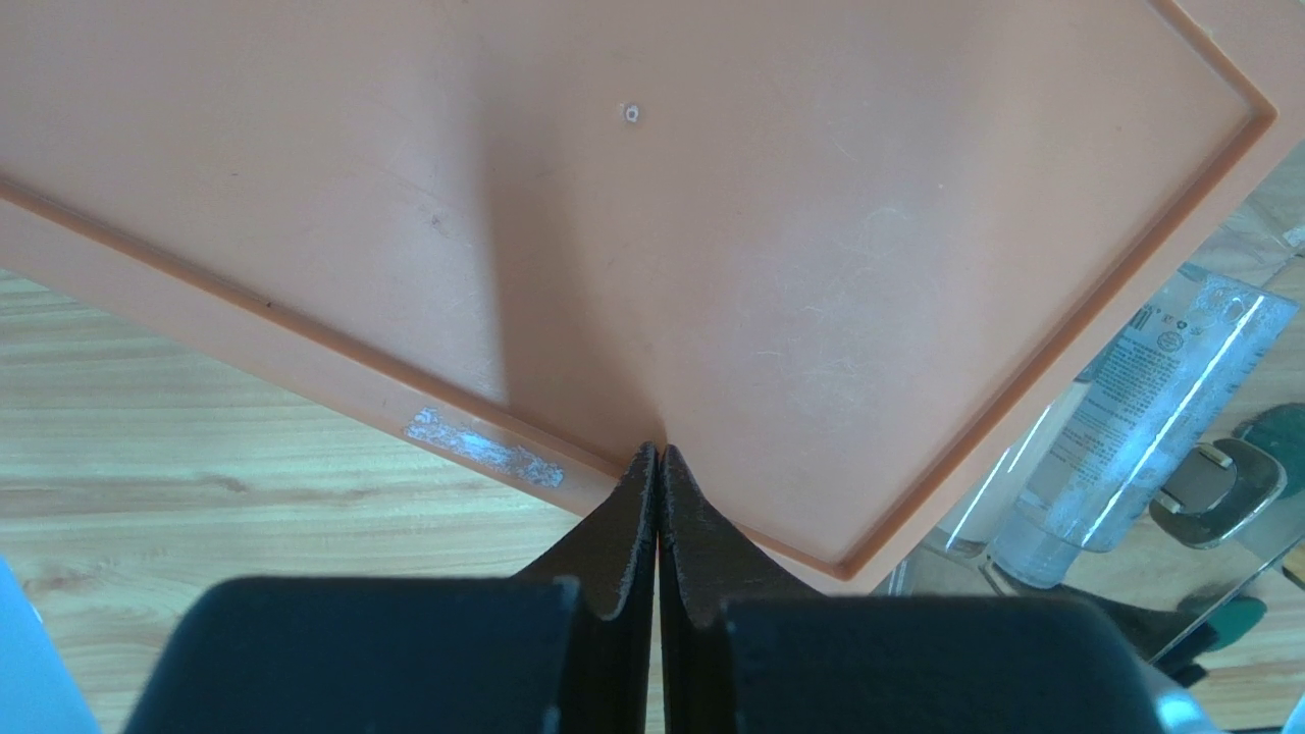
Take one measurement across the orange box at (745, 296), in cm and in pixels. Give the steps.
Real span ≈ 21.3 cm
Opposite edges: (72, 296), (1149, 296)
Apparent span = 1149 - 72 = 1077 px
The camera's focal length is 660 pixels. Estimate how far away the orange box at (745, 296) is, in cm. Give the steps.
Depth = focal length × real span / apparent span = 660 × 21.3 / 1077 = 13.1 cm
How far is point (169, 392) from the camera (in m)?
0.285
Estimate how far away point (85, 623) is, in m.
0.336
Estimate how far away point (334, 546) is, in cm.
32.9
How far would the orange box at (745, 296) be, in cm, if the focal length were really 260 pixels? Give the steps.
Depth = focal length × real span / apparent span = 260 × 21.3 / 1077 = 5.1 cm
